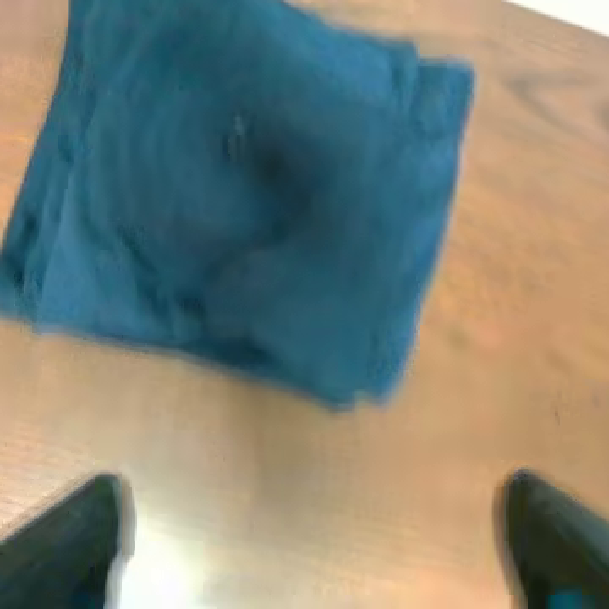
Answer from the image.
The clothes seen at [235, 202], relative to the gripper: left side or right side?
Left

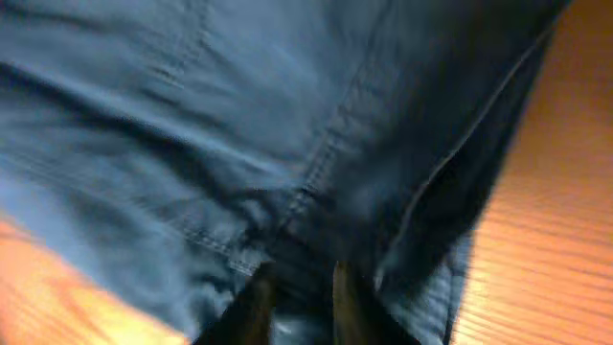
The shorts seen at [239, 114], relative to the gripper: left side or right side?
Left

